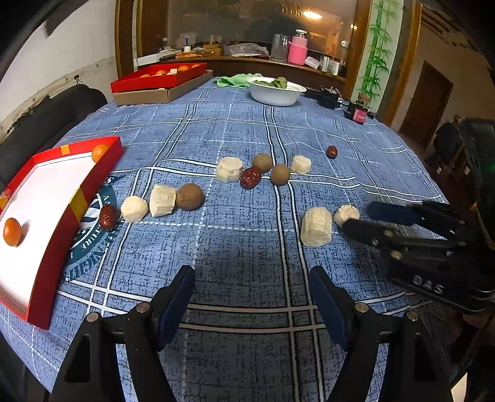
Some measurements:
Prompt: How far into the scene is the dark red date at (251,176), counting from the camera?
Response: Roughly 7.5 inches from the viewpoint.

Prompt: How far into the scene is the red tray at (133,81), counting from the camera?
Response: Roughly 13.7 inches from the viewpoint.

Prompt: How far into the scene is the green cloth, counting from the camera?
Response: Roughly 19.3 inches from the viewpoint.

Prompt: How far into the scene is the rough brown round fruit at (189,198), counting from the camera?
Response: Roughly 6.3 inches from the viewpoint.

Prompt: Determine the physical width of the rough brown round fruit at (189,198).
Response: Approximately 1.0 inches.

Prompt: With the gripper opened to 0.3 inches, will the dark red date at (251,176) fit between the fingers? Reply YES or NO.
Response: NO

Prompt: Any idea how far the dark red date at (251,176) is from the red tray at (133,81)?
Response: The distance is about 19.2 inches.

